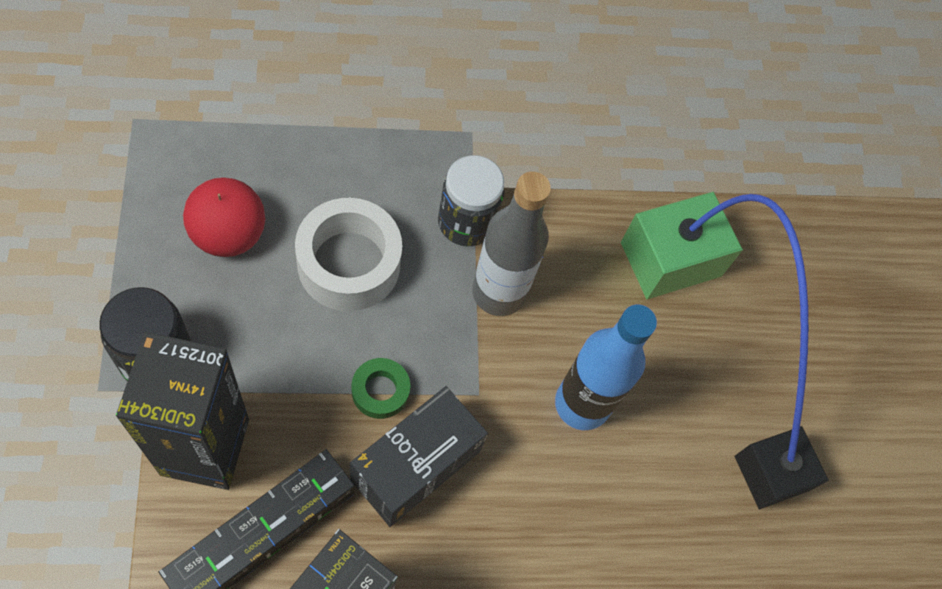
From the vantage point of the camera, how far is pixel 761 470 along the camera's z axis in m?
1.013

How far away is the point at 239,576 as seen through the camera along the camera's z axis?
0.948m

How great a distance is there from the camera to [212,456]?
2.879 ft

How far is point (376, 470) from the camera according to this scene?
0.947 m

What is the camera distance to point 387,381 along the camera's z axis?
105.7cm

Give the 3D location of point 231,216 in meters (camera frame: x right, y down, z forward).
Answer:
(-0.242, -0.079, 1.032)

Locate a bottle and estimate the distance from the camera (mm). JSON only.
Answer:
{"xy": [513, 249], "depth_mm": 962}

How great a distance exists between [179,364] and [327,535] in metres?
0.258

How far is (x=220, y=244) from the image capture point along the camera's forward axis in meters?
1.039

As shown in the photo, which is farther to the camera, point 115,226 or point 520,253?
point 115,226

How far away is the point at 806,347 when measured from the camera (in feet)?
2.975

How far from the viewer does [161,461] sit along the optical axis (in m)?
0.931

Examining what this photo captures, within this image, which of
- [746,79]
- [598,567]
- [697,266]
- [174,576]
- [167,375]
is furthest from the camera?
[746,79]

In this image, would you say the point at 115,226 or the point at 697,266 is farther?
the point at 115,226

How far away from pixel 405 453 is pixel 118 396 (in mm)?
1069

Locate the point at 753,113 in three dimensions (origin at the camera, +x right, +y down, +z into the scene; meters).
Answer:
(0.623, -0.401, 2.255)

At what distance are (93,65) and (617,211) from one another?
140.5cm

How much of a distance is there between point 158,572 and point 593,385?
1.412ft
